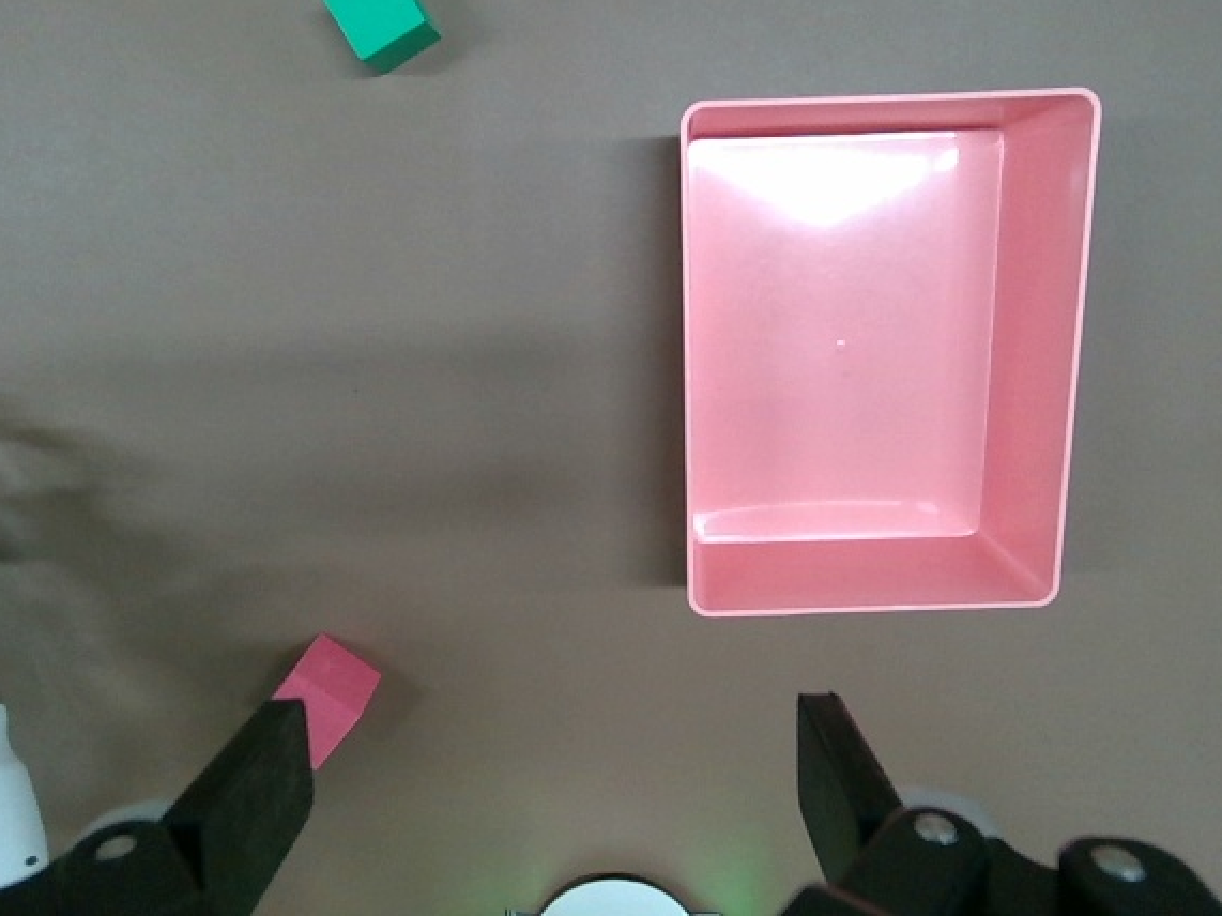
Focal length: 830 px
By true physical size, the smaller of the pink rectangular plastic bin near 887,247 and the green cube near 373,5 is the green cube.
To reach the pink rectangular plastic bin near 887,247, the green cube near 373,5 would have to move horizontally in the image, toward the right.
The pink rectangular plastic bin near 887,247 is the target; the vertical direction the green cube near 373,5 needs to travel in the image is down.
